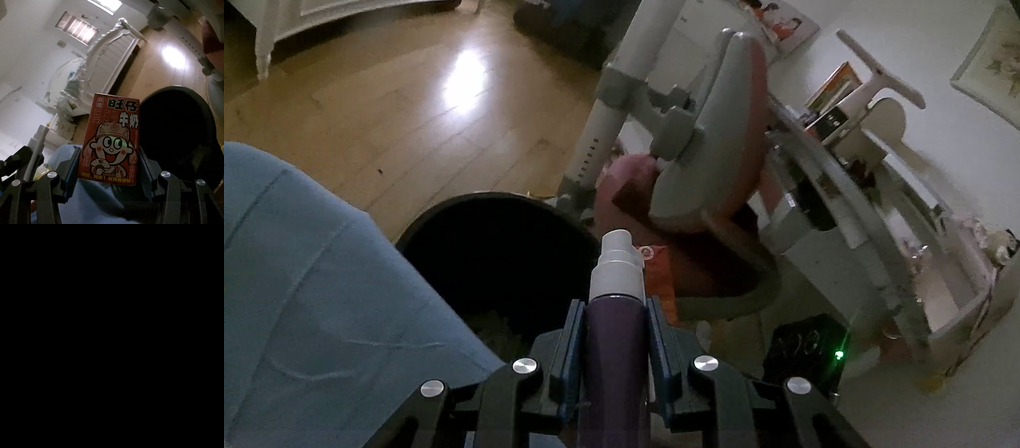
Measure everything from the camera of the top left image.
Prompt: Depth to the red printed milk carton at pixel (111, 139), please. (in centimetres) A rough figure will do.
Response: 11 centimetres

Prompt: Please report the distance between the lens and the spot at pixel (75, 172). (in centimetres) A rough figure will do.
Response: 9 centimetres

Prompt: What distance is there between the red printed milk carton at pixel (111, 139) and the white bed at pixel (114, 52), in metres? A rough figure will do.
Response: 2.02 metres

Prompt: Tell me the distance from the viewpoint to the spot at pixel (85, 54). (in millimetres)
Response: 3674 millimetres

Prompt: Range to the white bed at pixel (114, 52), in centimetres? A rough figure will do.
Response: 187 centimetres

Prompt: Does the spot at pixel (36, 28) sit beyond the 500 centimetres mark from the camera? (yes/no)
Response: no

